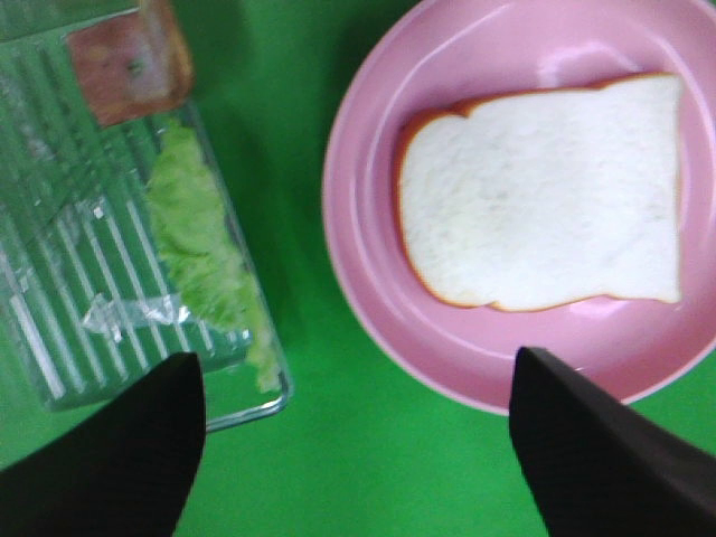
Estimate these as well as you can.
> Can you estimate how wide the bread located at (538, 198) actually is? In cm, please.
approximately 12.7 cm
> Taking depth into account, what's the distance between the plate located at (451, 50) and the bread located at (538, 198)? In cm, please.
approximately 7.6 cm
